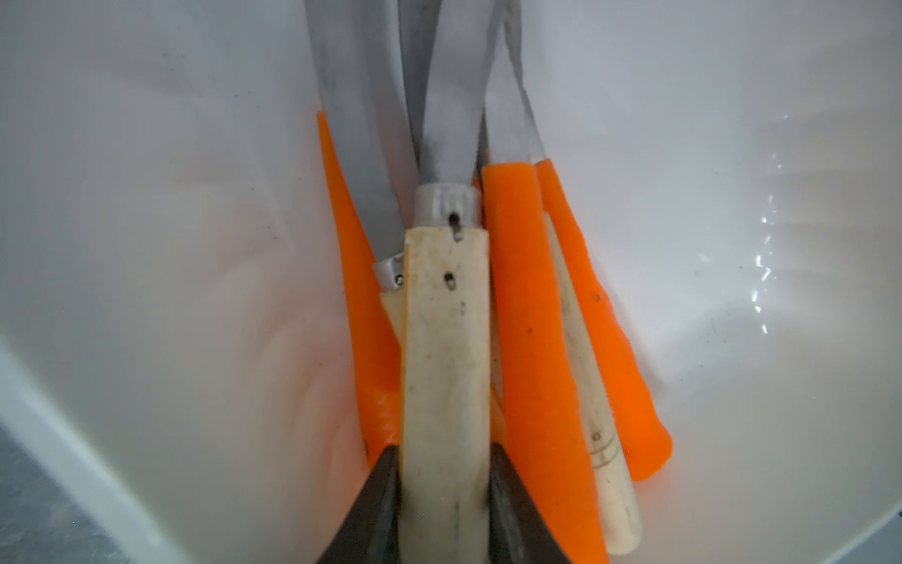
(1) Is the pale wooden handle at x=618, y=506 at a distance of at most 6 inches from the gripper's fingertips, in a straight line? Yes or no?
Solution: Yes.
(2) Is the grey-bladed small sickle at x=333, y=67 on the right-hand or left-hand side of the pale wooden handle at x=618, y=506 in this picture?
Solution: Left.
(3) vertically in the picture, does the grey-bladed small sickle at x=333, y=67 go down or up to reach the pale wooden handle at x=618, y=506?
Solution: Down.
